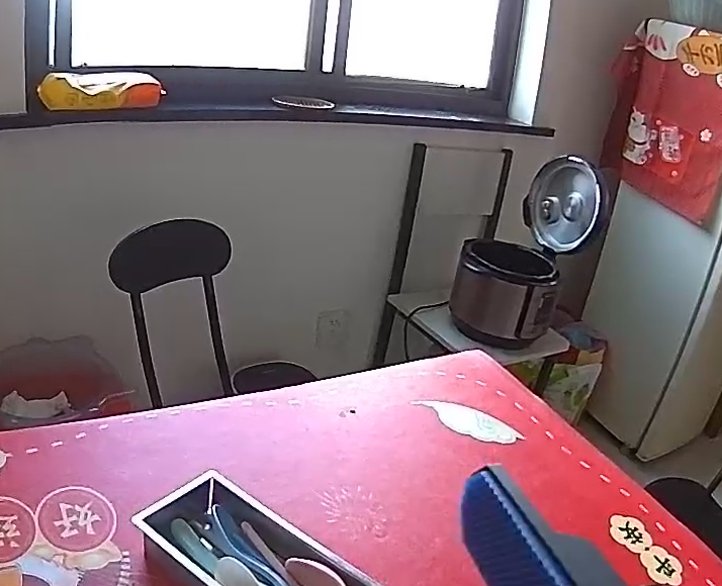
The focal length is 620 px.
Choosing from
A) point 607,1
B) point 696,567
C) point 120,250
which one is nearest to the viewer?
point 696,567

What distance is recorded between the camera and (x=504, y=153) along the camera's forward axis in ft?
5.965

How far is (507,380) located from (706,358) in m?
1.388

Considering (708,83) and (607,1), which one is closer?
(708,83)

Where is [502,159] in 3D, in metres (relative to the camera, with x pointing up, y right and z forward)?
(0.396, 0.436, 1.826)

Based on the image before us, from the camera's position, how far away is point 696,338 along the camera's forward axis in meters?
1.758

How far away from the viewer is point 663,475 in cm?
195.4

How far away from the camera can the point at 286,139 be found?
1.417 m

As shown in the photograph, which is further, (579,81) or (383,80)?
(579,81)

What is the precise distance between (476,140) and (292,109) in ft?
2.010

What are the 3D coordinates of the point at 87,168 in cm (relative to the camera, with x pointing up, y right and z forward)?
(26.3, -55.5, 117.8)

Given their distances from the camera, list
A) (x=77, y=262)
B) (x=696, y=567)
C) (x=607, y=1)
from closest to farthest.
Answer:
1. (x=696, y=567)
2. (x=77, y=262)
3. (x=607, y=1)

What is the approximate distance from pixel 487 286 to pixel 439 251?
0.336 metres

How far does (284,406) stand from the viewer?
724mm

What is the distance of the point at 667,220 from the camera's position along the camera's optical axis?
1.813 meters

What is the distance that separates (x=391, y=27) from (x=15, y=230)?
44.05 inches

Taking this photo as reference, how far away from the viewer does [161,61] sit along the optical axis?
1312 millimetres

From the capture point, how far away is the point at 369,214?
165.1 cm

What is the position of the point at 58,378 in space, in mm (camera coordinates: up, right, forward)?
(-196, -677, 1279)

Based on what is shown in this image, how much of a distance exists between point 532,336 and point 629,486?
910mm

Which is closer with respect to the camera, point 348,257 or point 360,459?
point 360,459

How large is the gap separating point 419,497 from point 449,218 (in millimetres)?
1277

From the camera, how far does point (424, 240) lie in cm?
179.4
